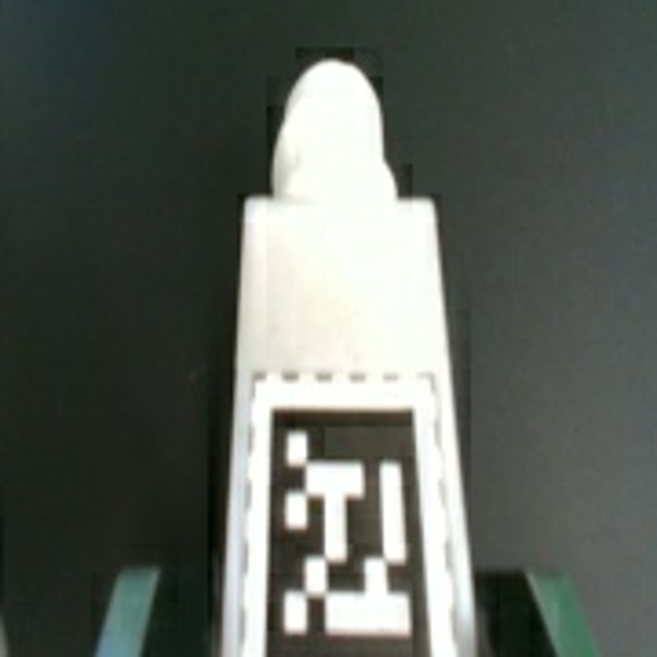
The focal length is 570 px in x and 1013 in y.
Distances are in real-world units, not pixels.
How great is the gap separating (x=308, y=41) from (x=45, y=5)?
80 mm

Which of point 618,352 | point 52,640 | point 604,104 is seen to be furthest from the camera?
point 604,104

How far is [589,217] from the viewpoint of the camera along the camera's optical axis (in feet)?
0.489

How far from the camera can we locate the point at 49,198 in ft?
0.488

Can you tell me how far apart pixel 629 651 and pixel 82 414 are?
120 mm

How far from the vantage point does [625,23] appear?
16.9 centimetres

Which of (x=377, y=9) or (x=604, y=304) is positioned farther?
(x=377, y=9)

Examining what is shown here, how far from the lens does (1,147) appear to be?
0.505 feet

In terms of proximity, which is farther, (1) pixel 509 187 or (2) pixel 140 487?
(1) pixel 509 187

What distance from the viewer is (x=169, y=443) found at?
129mm

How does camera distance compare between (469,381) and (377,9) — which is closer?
(469,381)

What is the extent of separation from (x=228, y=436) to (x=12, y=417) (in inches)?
1.97

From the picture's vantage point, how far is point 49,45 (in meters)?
0.166

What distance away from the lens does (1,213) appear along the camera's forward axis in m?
0.147

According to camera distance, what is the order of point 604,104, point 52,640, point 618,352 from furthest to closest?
1. point 604,104
2. point 618,352
3. point 52,640

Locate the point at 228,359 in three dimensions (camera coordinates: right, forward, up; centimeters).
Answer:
(-2.4, 13.6, -0.4)

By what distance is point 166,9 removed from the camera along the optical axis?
17.0 cm

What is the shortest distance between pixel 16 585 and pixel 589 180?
146mm

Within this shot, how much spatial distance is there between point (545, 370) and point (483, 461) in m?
0.021

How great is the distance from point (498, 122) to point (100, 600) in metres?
0.119

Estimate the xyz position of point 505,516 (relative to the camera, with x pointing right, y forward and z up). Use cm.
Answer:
(3.8, 12.6, -2.3)

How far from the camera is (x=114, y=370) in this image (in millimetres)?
134

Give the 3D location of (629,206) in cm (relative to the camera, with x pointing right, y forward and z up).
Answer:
(7.6, 15.0, 1.8)
